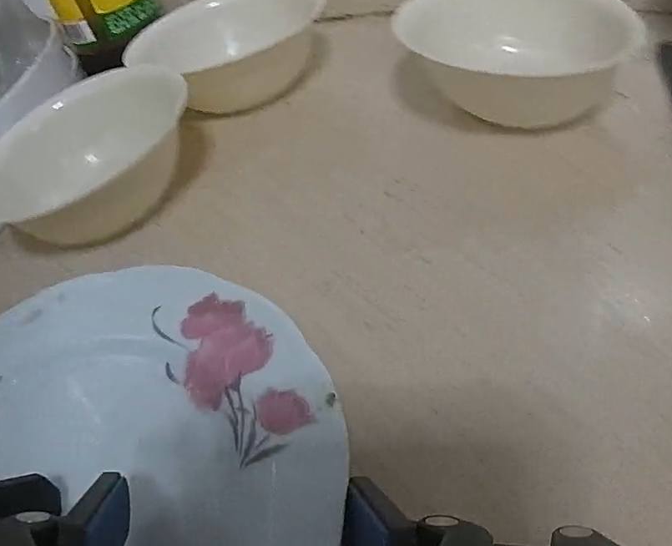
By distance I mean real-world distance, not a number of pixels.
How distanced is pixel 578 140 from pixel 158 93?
0.196 m

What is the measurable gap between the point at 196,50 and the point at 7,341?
0.234 m

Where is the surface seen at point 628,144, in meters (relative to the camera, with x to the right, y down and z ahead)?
(0.131, -0.059, 0.254)

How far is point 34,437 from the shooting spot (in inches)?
6.55

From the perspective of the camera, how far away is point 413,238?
23.7 centimetres

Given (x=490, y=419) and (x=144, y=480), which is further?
(x=490, y=419)

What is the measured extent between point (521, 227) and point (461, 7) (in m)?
0.136

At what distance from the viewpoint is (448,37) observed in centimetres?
29.5

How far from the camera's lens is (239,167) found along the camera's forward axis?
296 mm

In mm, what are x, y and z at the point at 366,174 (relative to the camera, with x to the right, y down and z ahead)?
(14, -43, 271)

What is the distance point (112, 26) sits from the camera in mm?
363

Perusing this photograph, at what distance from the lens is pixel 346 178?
0.271 meters

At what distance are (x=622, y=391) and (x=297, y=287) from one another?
12.0 cm

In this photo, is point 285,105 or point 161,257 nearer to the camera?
point 161,257

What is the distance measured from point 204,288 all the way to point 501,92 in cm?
14.8

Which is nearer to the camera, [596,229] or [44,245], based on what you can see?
[596,229]

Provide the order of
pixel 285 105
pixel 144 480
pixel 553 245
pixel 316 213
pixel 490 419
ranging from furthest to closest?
1. pixel 285 105
2. pixel 316 213
3. pixel 553 245
4. pixel 490 419
5. pixel 144 480

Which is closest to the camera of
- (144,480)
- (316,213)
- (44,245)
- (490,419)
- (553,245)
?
(144,480)

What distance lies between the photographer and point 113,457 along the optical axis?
6.21 inches

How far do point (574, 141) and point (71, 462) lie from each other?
0.236 m

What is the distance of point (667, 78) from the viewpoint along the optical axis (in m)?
0.285

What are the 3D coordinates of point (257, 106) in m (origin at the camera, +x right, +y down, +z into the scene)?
(-0.041, -0.092, 0.333)

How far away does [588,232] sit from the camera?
0.727 feet
